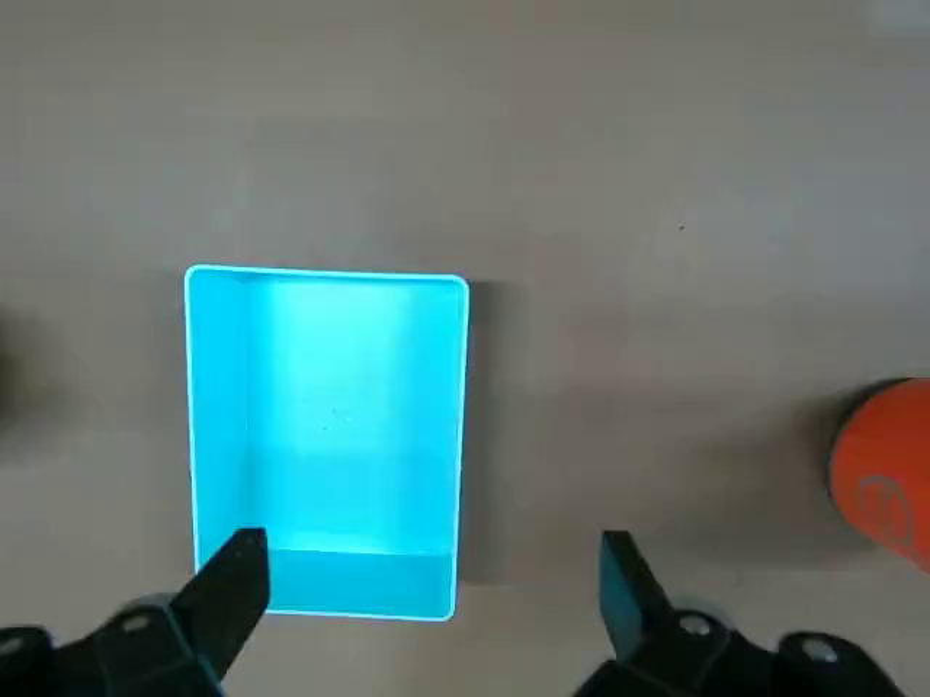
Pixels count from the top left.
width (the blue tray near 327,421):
26 cm
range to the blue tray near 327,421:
59 cm
